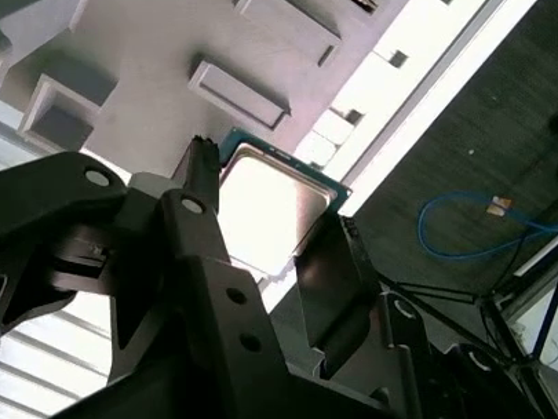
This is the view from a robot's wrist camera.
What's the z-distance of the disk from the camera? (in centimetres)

no disk in this image

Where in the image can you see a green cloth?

no green cloth in view

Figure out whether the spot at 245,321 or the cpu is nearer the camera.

the spot at 245,321

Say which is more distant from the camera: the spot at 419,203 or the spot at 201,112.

the spot at 419,203

